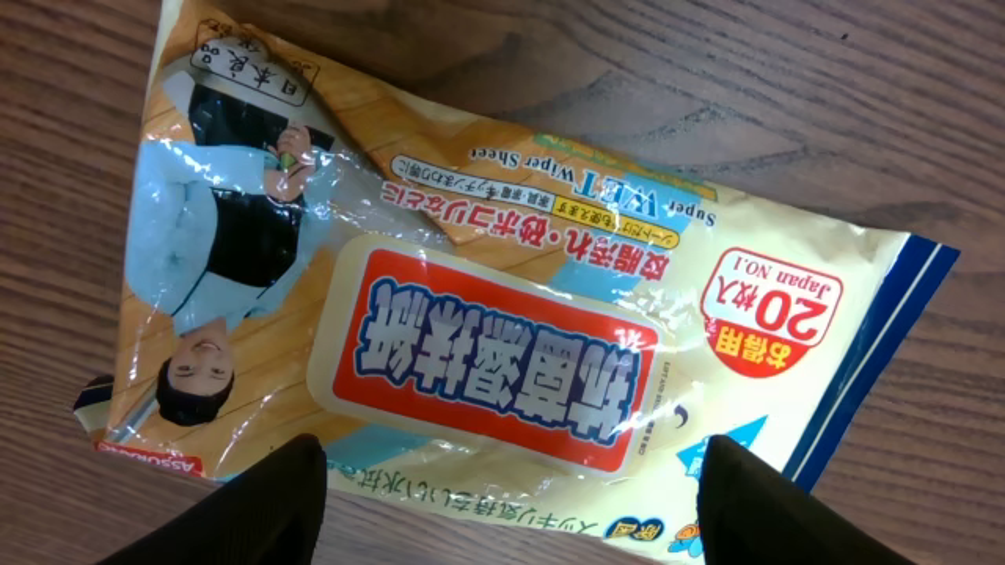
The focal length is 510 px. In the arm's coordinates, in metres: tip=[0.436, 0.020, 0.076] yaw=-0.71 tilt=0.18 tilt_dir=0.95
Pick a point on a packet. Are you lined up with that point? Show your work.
Packet: at (442, 291)
Where the gripper would land: (504, 359)
Offset right in the image ≈ -0.017 m
Offset up in the image ≈ 0.018 m
Image right, in the arm's axes = (cos(yaw), sin(yaw)) = (cos(-0.71), sin(-0.71)) = (0.758, -0.652)
Image up, in the arm's axes = (-sin(yaw), cos(yaw)) = (0.652, 0.758)
Move = offset right * image right + offset up * image up = -0.017 * (0.758, -0.652) + 0.018 * (0.652, 0.758) = (-0.001, 0.025) m
Goal = tip + move = (0.436, 0.020) + (-0.001, 0.025) = (0.435, 0.045) m
Length of the move = sqrt((-0.001)^2 + 0.025^2) = 0.025 m
Lined up (within 0.02 m)? 0.025 >= 0.02, so no
